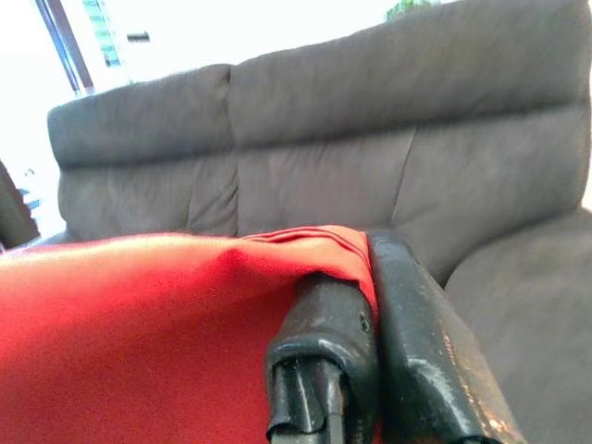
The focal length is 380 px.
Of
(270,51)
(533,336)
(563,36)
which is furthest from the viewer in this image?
(270,51)

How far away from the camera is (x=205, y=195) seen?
3.036 feet

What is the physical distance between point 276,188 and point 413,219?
0.307m

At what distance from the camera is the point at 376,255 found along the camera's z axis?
0.076 m

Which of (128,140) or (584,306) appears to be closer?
(584,306)

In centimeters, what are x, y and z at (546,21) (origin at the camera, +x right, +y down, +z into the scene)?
(39.6, -31.1, 58.9)

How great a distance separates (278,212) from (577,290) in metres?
0.554

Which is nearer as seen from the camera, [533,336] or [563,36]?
[533,336]

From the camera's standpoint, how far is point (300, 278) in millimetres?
67

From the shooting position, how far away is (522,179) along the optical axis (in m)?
0.640

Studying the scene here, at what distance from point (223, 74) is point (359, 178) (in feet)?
1.343

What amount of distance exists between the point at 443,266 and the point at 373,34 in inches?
17.80

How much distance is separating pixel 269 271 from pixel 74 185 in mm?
1209

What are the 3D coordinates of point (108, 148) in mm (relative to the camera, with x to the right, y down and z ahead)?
(-503, -188, 1003)

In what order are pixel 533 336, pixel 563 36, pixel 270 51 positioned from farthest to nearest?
1. pixel 270 51
2. pixel 563 36
3. pixel 533 336

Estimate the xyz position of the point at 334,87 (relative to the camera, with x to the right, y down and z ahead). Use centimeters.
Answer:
(7.6, -25.6, 72.8)

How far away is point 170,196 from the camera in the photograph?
953mm

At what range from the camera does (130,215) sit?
3.283 feet

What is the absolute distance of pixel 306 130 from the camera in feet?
2.608

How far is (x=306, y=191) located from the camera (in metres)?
0.812

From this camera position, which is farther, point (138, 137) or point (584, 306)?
point (138, 137)

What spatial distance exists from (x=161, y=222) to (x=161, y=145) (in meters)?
0.195

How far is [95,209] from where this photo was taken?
41.19 inches
